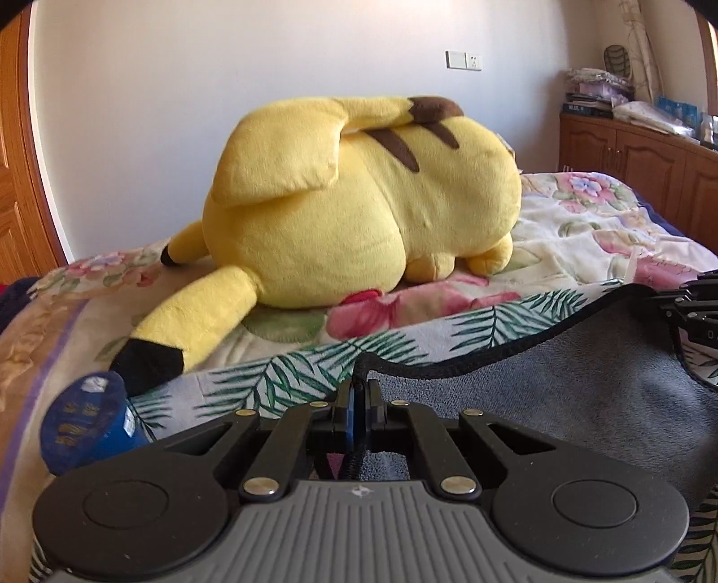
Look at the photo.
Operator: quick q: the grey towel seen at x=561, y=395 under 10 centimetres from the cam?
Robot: no
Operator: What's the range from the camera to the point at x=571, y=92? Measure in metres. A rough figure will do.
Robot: Around 1.17 metres.
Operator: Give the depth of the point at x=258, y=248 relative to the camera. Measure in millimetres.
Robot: Roughly 291 millimetres from the viewpoint.
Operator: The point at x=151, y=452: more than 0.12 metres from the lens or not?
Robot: no
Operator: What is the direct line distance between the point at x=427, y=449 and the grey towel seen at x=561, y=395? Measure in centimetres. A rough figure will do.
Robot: 16 centimetres
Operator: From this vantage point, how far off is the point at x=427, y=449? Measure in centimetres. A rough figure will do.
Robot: It's roughly 7 centimetres from the lens.
